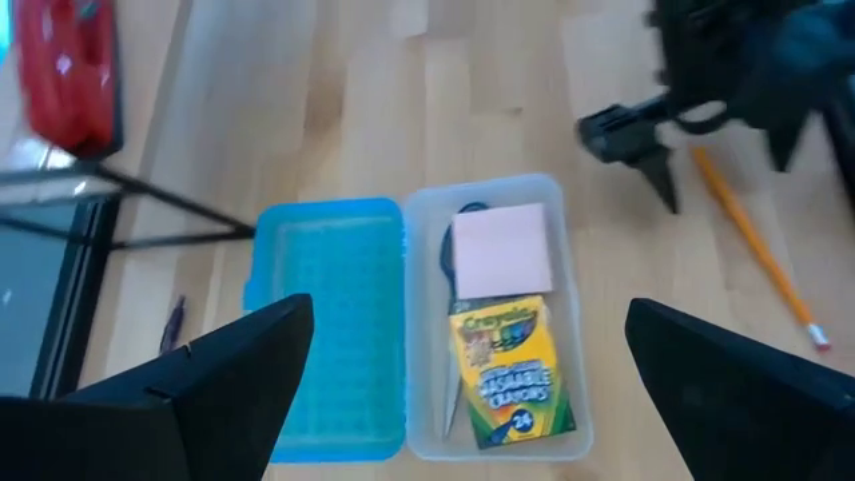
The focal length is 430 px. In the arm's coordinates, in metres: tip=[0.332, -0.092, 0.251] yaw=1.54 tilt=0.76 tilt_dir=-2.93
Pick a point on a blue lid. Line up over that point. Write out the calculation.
Blue lid: at (327, 249)
Going straight down, the gripper lands at: (516, 384)
Gap right in the picture ≈ -0.168 m
Gap up in the picture ≈ 0.128 m
Picture right, in the arm's axes = (cos(yaw), sin(yaw)) = (cos(1.54), sin(1.54)) = (0.031, 1.000)
Picture up, in the arm's axes = (-sin(yaw), cos(yaw)) = (-1.000, 0.031)
Move = gap right · picture right + gap up · picture up = -0.168 · (0.031, 1.000) + 0.128 · (-1.000, 0.031) = (-0.133, -0.164) m
New position = tip + move = (0.332, -0.092) + (-0.133, -0.164) = (0.199, -0.256) m
Length of the move = √((-0.133)² + (-0.164)²) = 0.211 m
Already lined up (within 0.02 m)? 0.211 ≥ 0.02, so no
